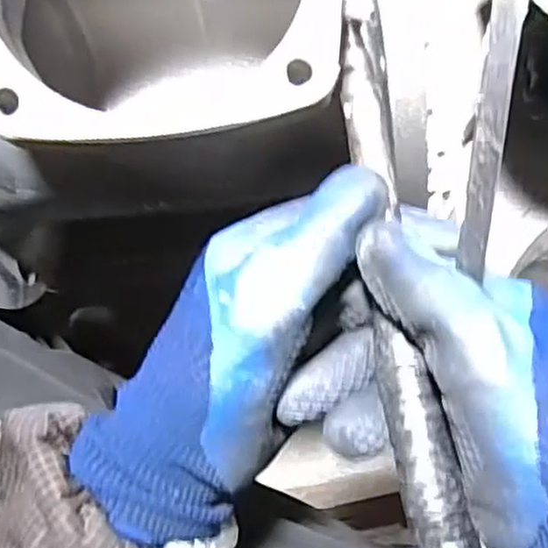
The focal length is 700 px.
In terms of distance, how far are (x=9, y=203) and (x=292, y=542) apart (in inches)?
8.69

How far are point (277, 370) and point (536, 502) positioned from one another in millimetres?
98

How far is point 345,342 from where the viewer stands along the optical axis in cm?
27.0

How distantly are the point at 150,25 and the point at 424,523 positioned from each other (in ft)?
1.11

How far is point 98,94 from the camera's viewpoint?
47.2 centimetres

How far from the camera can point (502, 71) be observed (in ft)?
0.77

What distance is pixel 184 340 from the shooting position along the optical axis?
0.25m

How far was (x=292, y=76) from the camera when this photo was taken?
291mm

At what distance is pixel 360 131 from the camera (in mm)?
287

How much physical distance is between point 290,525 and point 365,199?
0.575 ft

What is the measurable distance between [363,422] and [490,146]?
10.4 centimetres

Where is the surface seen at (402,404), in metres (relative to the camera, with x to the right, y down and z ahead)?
(0.045, 0.046, 0.236)

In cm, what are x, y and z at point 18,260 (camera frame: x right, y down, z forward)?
(-14.4, -0.4, 43.6)

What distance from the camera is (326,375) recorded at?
0.26m

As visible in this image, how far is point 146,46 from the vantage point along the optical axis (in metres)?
0.46

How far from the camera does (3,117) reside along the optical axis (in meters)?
0.30

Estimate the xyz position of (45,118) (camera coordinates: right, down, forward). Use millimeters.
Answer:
(-87, -58, 303)
